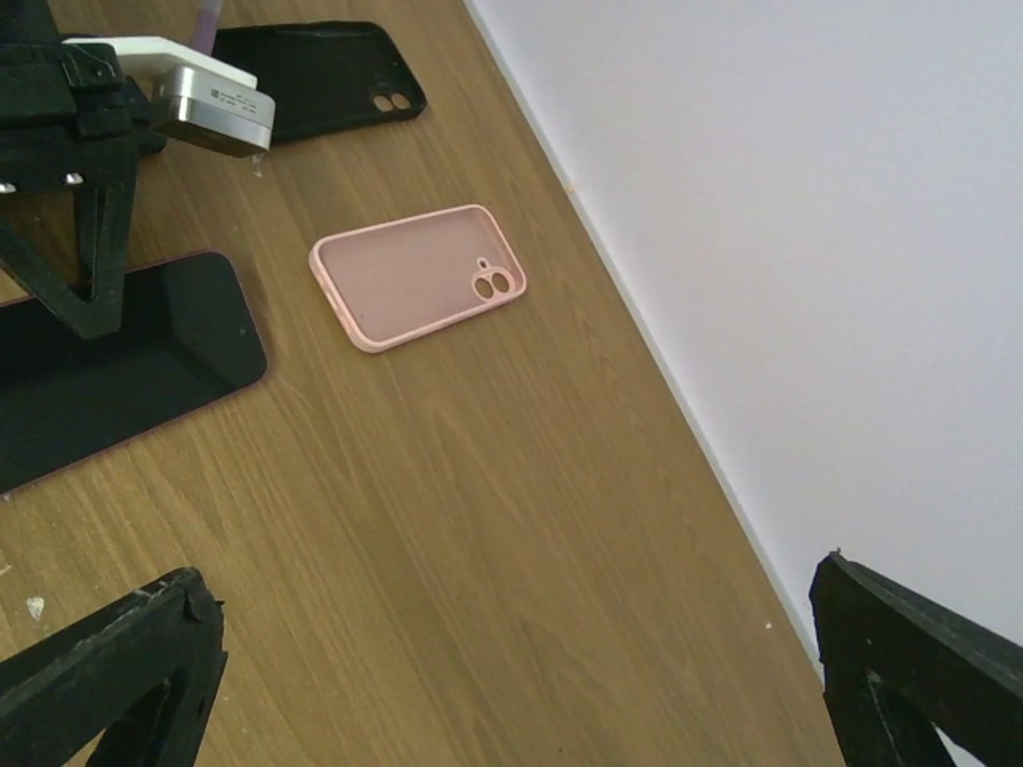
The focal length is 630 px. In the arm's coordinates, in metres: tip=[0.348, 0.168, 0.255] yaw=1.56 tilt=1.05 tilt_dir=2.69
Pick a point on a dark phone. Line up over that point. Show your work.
Dark phone: at (75, 398)
Going straight down, the gripper lands at: (190, 652)
Gap right in the image ~ -0.069 m
Gap up in the image ~ 0.101 m
Image right, in the arm's axes = (cos(yaw), sin(yaw)) = (cos(1.56), sin(1.56)) = (0.011, 1.000)
Image up, in the arm's axes = (-sin(yaw), cos(yaw)) = (-1.000, 0.011)
Move = gap right * image right + gap up * image up = -0.069 * (0.011, 1.000) + 0.101 * (-1.000, 0.011) = (-0.102, -0.068) m
Target = tip + move = (0.348, 0.168) + (-0.102, -0.068) = (0.246, 0.100) m
Length of the move = sqrt((-0.102)**2 + (-0.068)**2) = 0.123 m
Lined up before the move (within 0.02 m)? 0.123 >= 0.02, so no
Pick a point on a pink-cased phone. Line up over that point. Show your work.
Pink-cased phone: at (400, 280)
Going straight down, the gripper lands at: (190, 652)
Gap right in the image ~ 0.080 m
Gap up in the image ~ 0.224 m
Image right, in the arm's axes = (cos(yaw), sin(yaw)) = (cos(1.56), sin(1.56)) = (0.011, 1.000)
Image up, in the arm's axes = (-sin(yaw), cos(yaw)) = (-1.000, 0.011)
Move = gap right * image right + gap up * image up = 0.080 * (0.011, 1.000) + 0.224 * (-1.000, 0.011) = (-0.223, 0.082) m
Target = tip + move = (0.348, 0.168) + (-0.223, 0.082) = (0.125, 0.250) m
Length of the move = sqrt((-0.223)**2 + 0.082**2) = 0.238 m
Lined up before the move (within 0.02 m)? 0.238 >= 0.02, so no
